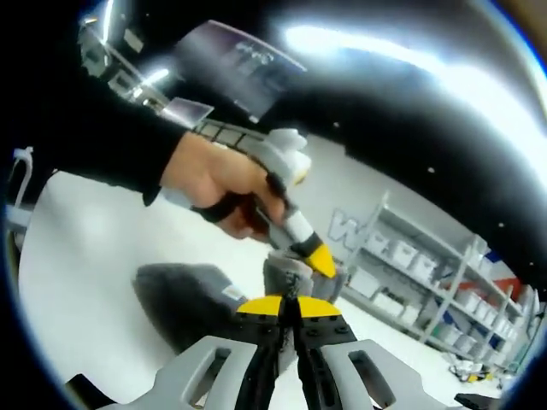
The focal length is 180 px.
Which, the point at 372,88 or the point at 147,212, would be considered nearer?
the point at 147,212

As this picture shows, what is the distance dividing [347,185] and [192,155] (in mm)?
2861

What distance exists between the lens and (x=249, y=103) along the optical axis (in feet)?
1.863

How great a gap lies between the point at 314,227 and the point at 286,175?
8.580ft

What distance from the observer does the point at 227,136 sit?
14.850 feet

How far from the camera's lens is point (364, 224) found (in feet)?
8.487

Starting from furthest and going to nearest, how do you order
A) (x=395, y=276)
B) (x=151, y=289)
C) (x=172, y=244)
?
(x=395, y=276), (x=172, y=244), (x=151, y=289)

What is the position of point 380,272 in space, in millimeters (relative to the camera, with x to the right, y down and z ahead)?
(1400, 893, 2310)

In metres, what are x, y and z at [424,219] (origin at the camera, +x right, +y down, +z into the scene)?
(2.229, 0.123, 2.299)

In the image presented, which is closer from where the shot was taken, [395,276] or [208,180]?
[208,180]

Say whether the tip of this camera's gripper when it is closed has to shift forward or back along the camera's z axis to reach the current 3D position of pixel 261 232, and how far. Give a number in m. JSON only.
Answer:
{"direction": "forward", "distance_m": 0.099}

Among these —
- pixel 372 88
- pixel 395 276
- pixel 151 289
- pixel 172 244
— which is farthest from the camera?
pixel 395 276

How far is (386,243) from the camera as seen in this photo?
1.992 metres

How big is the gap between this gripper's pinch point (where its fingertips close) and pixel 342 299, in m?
0.950

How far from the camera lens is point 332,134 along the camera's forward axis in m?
2.998

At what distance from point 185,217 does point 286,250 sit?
0.527m

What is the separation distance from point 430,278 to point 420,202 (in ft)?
4.127

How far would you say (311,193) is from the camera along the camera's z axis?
113.62 inches

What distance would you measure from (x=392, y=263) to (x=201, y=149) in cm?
213.9

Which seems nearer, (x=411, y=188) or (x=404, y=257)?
(x=404, y=257)

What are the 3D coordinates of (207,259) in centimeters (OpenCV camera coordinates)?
(-19.3, 11.6, 40.8)

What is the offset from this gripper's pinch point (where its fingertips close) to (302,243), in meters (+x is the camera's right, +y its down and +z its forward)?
(0.007, -0.024, 0.058)

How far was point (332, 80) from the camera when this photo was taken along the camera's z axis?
1.969 meters

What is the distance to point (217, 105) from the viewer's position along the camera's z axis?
0.572m

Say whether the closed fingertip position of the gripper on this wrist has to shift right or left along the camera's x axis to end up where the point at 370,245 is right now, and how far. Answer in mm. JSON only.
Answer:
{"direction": "right", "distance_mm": 1038}

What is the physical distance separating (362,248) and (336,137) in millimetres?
1938

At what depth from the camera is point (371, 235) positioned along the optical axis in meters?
2.089
